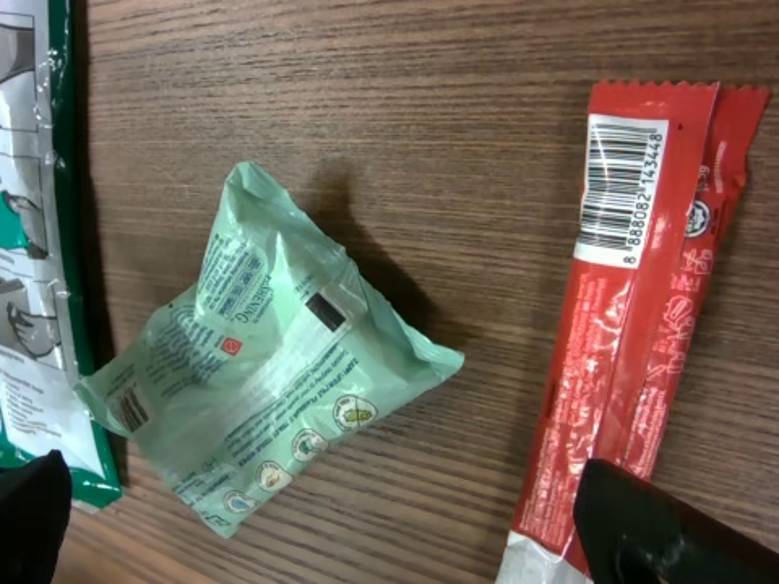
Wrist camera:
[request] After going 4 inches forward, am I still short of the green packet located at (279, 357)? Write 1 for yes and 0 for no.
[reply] 0
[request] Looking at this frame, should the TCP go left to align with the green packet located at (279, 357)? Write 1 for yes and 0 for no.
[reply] 1
